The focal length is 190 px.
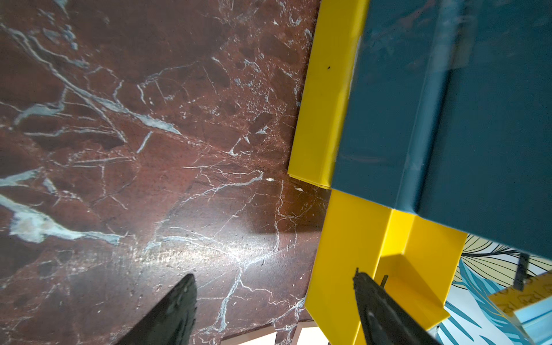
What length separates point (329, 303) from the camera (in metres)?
0.176

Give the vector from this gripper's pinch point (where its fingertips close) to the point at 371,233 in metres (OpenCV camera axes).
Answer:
(0.074, -0.006, 0.054)

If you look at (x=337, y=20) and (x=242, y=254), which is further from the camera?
(x=242, y=254)

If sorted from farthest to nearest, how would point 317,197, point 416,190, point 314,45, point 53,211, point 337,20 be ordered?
point 317,197
point 314,45
point 337,20
point 53,211
point 416,190

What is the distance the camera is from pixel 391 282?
0.913 ft

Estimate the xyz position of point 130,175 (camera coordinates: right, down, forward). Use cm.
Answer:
(-12.8, 0.3, 17.1)

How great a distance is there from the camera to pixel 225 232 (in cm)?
22.3

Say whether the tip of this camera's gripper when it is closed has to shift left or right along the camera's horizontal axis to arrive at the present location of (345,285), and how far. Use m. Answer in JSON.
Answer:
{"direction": "right", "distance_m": 0.060}

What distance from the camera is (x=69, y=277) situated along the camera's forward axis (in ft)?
0.526

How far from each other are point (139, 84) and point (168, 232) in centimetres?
13.0

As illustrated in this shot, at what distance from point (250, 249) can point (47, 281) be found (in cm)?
17.7

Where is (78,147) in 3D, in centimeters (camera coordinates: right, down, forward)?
(-15.5, -1.8, 15.2)

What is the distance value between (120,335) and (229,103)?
0.238 meters

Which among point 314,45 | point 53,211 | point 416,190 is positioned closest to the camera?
point 416,190

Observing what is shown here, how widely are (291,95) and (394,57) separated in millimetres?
118

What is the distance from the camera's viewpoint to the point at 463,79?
0.368 feet

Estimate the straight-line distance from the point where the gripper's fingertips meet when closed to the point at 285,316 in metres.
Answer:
0.249

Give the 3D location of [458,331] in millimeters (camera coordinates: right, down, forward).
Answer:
(582, 475, 611)

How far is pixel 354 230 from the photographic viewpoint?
16.2cm

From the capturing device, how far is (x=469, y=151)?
0.105m

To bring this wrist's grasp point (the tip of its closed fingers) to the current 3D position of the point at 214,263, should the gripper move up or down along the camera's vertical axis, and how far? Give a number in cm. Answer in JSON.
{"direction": "down", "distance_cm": 4.9}

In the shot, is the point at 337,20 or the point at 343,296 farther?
the point at 337,20

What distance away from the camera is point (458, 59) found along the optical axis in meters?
0.115

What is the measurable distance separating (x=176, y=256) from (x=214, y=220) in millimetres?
50

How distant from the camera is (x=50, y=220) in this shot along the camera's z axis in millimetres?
150

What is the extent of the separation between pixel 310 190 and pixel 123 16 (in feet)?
0.840
